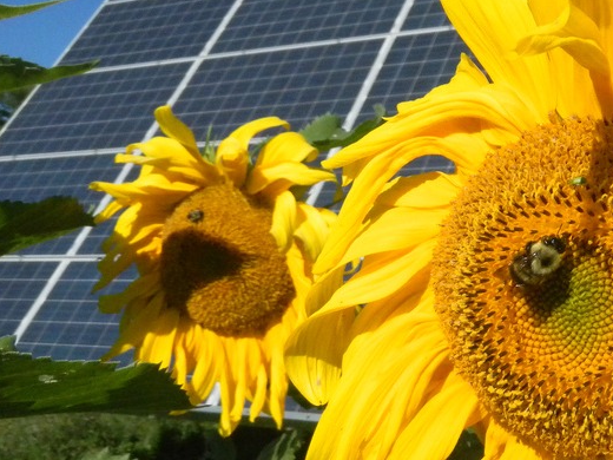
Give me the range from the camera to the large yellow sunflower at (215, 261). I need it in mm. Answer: 1007
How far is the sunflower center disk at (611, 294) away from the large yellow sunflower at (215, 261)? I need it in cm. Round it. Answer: 51
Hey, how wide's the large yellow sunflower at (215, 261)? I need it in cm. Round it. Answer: 22
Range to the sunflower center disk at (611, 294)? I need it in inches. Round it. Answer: 22
